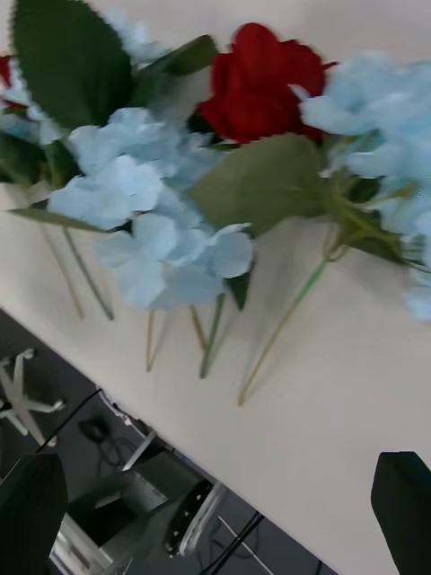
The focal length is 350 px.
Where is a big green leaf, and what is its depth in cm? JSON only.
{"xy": [71, 63], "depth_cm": 25.9}
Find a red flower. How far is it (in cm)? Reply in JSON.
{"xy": [250, 91], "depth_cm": 21.6}
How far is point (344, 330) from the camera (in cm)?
28.3
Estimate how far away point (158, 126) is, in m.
0.254
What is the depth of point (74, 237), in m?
0.459
